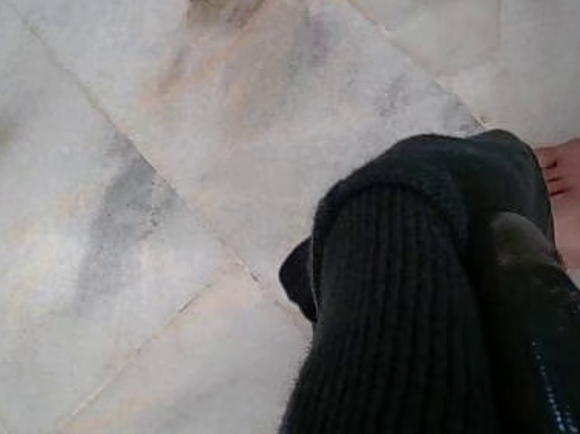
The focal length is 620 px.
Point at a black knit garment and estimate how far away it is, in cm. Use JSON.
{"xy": [387, 381], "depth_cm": 6.0}
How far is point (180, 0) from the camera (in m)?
0.78
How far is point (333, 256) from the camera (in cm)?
7.5
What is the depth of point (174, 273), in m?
0.70
